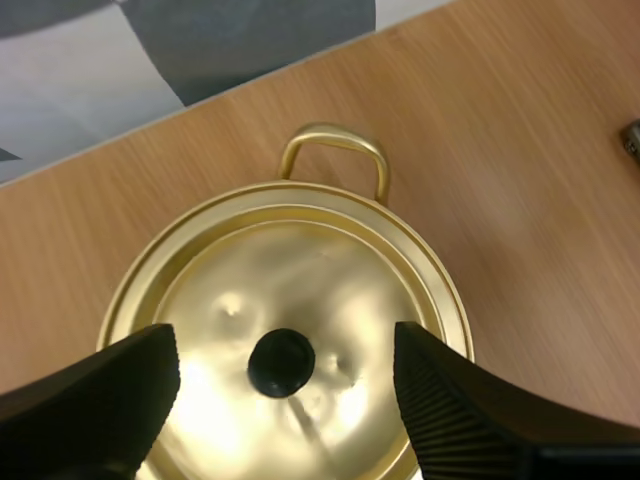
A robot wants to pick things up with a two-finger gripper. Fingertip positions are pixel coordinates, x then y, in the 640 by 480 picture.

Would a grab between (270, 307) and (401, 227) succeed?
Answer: No

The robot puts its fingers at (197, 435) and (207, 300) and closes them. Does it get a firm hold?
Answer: No

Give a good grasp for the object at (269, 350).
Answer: [[282, 306], [309, 415]]

